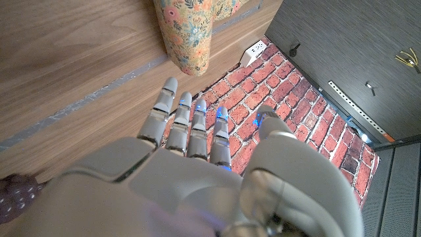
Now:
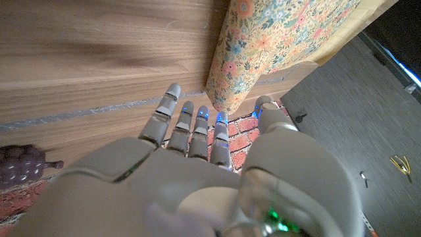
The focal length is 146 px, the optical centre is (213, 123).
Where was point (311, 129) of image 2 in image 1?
[307, 58]
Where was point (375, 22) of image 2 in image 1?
out of view
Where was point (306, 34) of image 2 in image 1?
out of view
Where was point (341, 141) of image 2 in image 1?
[341, 59]
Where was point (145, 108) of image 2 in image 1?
[113, 96]
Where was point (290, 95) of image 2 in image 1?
[275, 27]
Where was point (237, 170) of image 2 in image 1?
[238, 125]
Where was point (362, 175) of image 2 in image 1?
[367, 85]
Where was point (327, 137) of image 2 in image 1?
[325, 60]
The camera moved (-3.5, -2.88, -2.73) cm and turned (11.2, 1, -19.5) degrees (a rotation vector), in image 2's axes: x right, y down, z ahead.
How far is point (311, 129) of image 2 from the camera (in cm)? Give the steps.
In image 1: (307, 58)
Lens distortion: small, but non-square pixels can throw off triangulation
Estimated depth ≈ 182.5 cm
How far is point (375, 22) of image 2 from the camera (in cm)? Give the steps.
In image 1: out of view, so can't triangulate
Estimated depth ≈ 125.2 cm
